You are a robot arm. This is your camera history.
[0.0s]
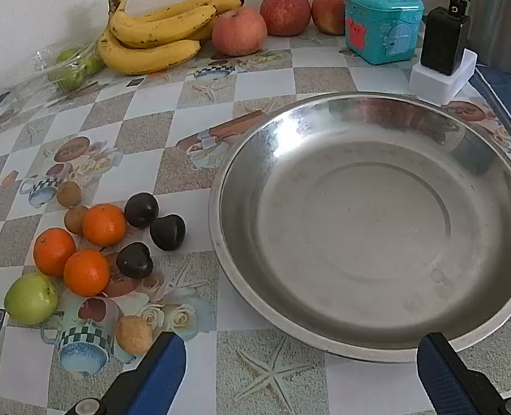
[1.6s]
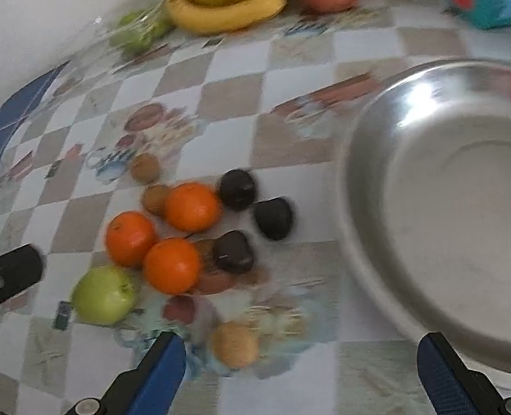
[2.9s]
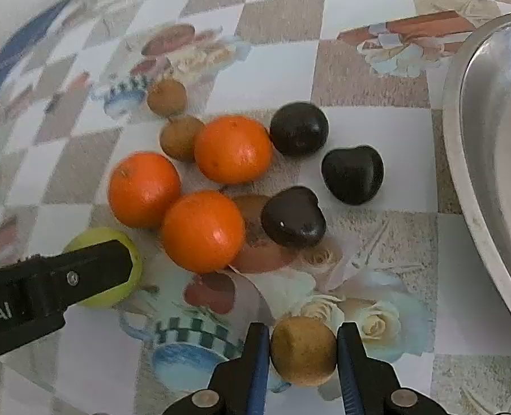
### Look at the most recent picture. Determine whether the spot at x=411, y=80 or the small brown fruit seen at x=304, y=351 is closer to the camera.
the small brown fruit seen at x=304, y=351

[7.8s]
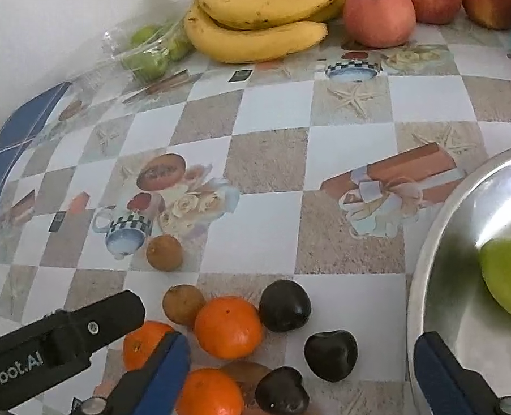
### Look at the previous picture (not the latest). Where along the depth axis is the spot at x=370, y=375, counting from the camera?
8.1 cm

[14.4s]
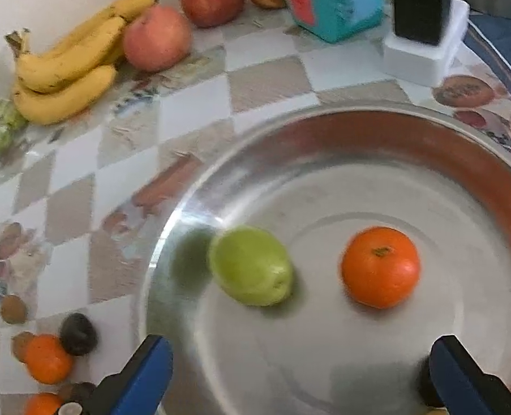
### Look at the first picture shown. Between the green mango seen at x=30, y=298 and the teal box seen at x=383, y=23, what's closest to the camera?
the green mango

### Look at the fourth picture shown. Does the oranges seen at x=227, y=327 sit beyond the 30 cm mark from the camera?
no

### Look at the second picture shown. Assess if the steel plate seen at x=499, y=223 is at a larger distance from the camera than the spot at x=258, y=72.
no

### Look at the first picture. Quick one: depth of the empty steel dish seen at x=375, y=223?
24.3 cm

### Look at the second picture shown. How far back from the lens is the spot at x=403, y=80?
21.9 cm

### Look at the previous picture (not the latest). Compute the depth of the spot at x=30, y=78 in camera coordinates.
59.2 cm

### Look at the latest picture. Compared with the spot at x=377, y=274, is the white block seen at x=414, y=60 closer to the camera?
no

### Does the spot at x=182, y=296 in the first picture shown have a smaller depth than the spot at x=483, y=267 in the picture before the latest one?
no

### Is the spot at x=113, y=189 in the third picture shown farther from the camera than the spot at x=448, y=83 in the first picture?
no

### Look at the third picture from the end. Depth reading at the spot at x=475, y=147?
12.8 cm

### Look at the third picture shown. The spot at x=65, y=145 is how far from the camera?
25.5 cm

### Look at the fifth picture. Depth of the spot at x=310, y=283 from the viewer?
18.8 cm

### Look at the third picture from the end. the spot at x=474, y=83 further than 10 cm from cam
yes

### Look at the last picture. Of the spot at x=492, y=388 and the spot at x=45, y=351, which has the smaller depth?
the spot at x=492, y=388

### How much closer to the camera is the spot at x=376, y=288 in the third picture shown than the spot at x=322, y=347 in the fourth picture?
2.3 cm

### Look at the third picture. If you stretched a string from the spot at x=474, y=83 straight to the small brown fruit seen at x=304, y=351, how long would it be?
14.2 cm

